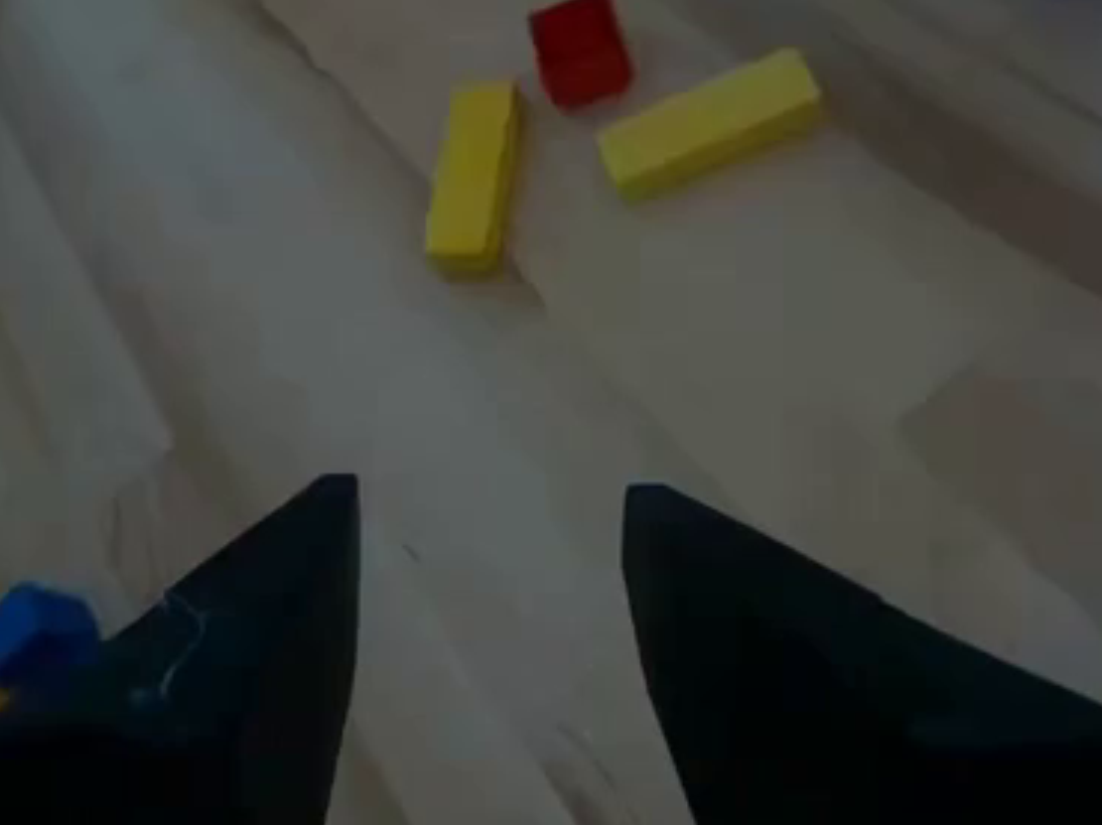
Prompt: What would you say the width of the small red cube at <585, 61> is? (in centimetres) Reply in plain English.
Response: The span of the small red cube at <585, 61> from edge to edge is 3.0 cm.

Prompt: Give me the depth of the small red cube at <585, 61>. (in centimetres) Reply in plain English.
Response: The distance from the camera to the small red cube at <585, 61> is 34.5 cm.

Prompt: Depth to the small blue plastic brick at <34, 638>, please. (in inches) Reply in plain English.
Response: From where the picture was taken, the small blue plastic brick at <34, 638> is about 12.8 in away.

